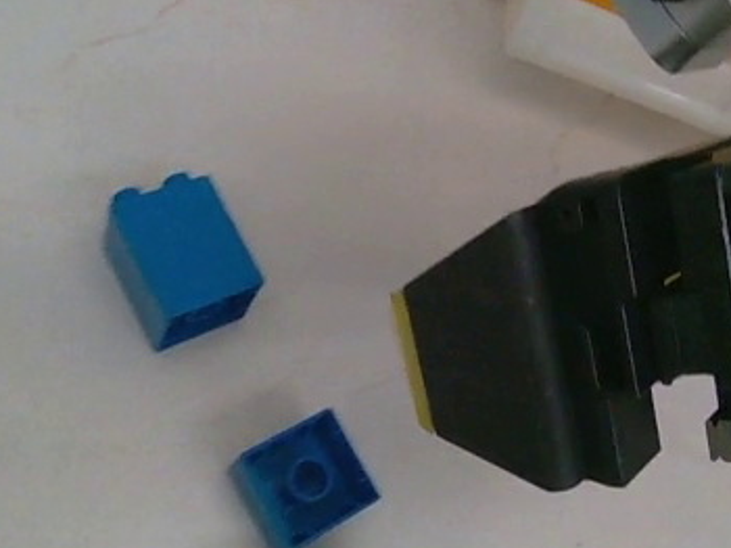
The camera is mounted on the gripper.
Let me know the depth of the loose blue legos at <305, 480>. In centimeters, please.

approximately 24.6 cm

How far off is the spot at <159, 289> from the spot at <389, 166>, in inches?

approximately 4.5 in

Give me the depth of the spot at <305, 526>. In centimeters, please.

approximately 24.3 cm

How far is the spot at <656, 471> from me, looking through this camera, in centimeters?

approximately 30.7 cm

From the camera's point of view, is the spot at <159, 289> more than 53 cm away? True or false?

false

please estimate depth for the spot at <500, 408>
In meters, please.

approximately 0.172 m

